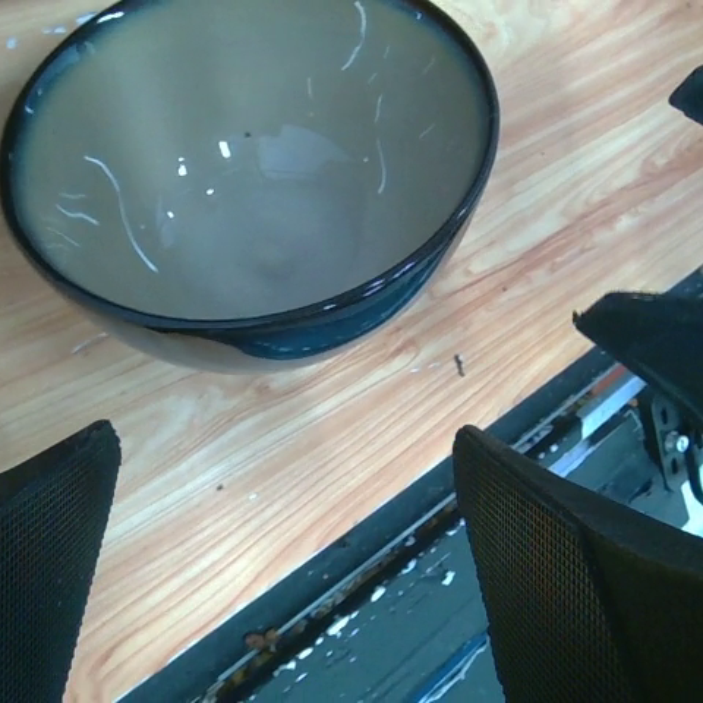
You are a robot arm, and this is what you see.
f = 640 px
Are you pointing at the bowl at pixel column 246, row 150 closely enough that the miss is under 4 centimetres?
yes

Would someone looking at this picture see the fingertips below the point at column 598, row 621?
No.

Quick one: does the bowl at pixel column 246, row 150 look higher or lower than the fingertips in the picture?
In the picture, the bowl at pixel column 246, row 150 appears higher than the fingertips.

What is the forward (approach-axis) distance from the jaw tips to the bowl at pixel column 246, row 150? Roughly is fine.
The fingertips would come level with the bowl at pixel column 246, row 150 after a forward move of 9 centimetres.

